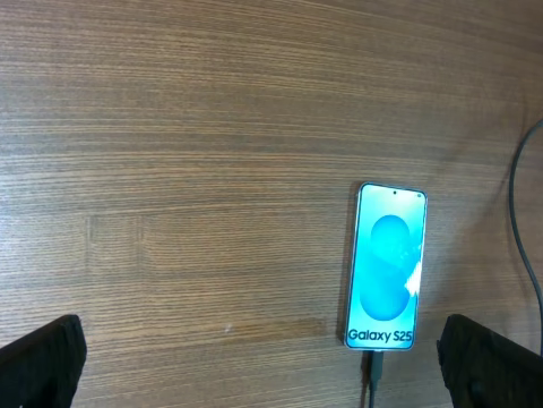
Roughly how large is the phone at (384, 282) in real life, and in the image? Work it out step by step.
True size ≈ 14.5 cm
Edge pixels: (378, 350), (393, 187)
Size in the image = √((393 - 378)² + (350 - 187)²) = 164 px
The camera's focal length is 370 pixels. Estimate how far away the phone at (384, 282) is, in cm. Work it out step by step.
Distance = focal length × true size / size in the image = 370 × 14.5 / 164 = 32.7 cm
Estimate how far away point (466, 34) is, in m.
0.372
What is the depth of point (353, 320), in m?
0.319
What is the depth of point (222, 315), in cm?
29.6
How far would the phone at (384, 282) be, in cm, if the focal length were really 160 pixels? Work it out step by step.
Distance = focal length × true size / size in the image = 160 × 14.5 / 164 = 14.1 cm
